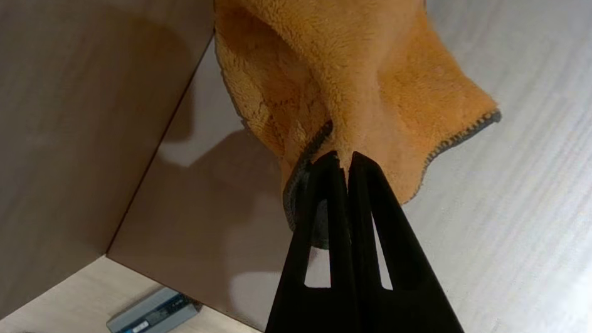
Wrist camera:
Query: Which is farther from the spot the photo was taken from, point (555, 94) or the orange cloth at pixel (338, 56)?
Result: point (555, 94)
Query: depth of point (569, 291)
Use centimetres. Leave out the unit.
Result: 24.2
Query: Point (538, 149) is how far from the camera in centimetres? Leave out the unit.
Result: 23.4
